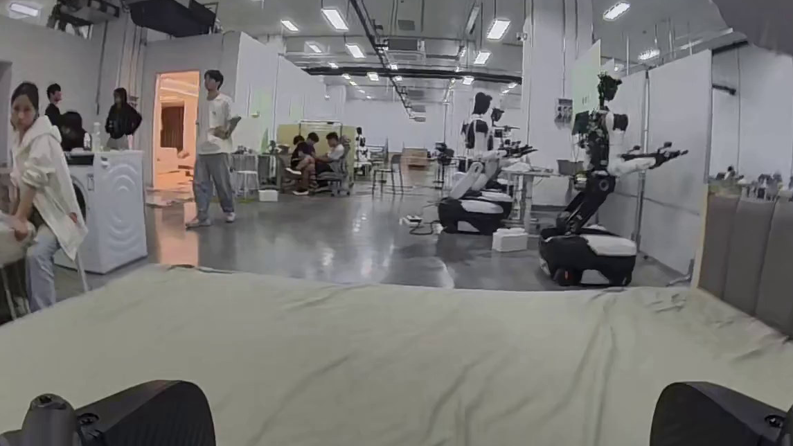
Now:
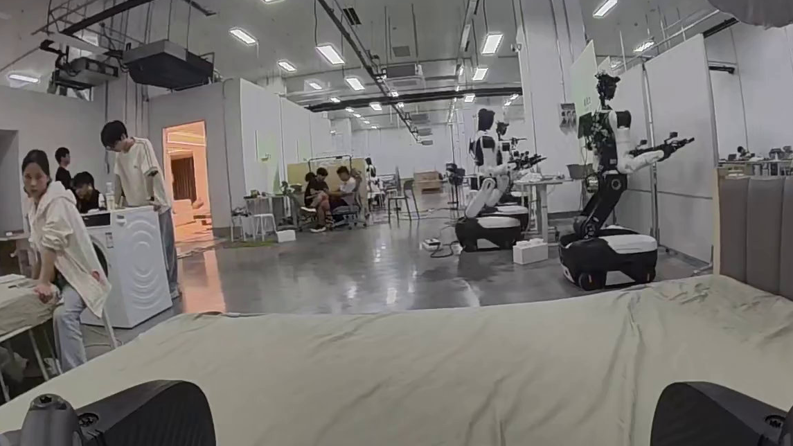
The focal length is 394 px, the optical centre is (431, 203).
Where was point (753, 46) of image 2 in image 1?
[757, 72]
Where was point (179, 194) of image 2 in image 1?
[165, 142]
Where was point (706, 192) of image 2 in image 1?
[692, 206]
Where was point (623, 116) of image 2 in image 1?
[620, 119]
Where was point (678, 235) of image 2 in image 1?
[658, 243]
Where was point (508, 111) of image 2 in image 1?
[505, 99]
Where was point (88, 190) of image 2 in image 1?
[75, 129]
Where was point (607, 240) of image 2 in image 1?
[587, 239]
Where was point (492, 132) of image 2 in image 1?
[487, 117]
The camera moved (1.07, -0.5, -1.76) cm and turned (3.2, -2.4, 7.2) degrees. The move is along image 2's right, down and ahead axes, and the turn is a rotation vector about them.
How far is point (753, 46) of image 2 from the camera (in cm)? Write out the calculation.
Same point in image 1: (757, 72)
Lens distortion: too large to triangulate
Depth ≈ 734.1 cm
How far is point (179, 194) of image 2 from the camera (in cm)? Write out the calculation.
Same point in image 1: (165, 142)
Lens distortion: too large to triangulate
Depth ≈ 733.5 cm
